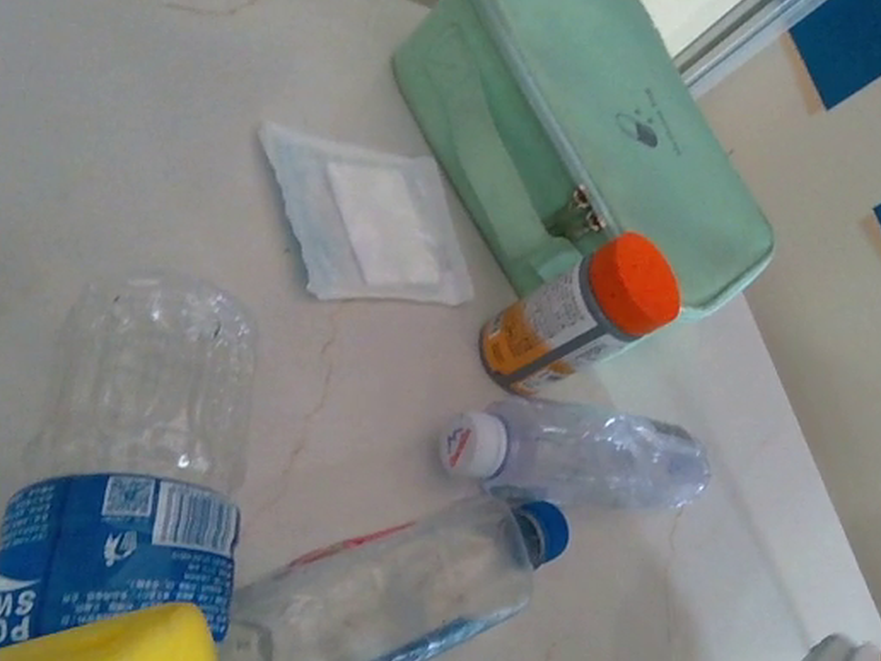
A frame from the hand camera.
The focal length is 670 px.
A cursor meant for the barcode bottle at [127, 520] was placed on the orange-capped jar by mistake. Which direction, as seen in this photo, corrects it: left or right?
left

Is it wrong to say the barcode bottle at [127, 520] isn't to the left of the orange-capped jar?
yes

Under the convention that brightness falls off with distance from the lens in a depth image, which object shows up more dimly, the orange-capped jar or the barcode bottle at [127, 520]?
the orange-capped jar

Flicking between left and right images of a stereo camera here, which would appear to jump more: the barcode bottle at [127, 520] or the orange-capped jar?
the barcode bottle

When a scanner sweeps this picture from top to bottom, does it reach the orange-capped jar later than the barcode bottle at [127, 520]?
no

